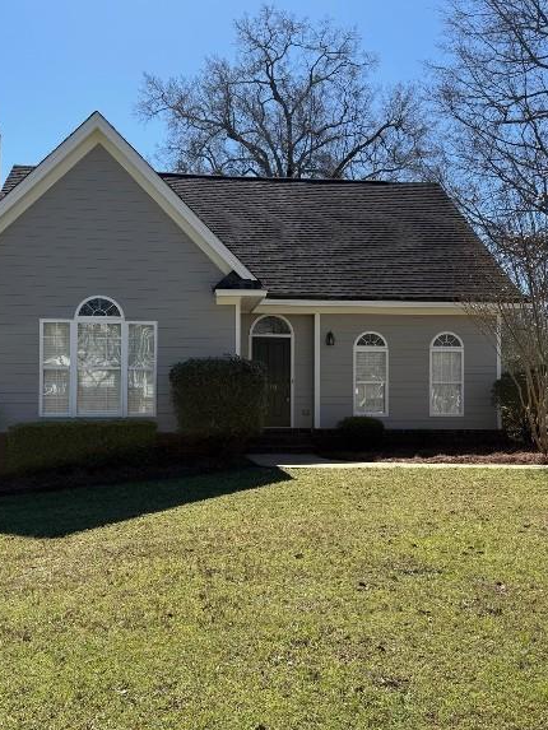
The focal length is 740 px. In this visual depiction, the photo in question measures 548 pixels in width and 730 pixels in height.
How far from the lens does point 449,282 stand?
16.6 metres

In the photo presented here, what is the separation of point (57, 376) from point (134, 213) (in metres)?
3.28

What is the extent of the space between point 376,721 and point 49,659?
217cm

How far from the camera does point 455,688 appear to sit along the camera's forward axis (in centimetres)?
437

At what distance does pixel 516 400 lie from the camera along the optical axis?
630 inches

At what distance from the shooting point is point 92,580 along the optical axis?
21.1ft

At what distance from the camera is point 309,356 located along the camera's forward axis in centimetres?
1648

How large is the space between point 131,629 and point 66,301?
29.7ft

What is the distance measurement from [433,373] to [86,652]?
12861 mm

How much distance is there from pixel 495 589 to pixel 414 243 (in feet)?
42.4

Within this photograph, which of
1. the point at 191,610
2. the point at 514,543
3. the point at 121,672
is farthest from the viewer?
the point at 514,543

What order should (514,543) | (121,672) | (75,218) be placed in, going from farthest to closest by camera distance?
(75,218)
(514,543)
(121,672)

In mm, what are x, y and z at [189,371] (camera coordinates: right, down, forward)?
(-1454, 110, 12664)

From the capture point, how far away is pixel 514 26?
23.4 meters

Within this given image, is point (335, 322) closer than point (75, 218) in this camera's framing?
No

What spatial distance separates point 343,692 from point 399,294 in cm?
1258

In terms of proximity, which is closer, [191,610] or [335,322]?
[191,610]

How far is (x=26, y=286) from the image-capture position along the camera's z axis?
13.2 meters

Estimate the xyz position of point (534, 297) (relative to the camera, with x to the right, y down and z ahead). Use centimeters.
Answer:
(368, -95, 1062)

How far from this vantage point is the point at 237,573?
6502mm

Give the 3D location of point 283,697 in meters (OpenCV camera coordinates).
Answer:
(0.06, 1.92, 4.24)

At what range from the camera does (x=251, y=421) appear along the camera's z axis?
1257cm
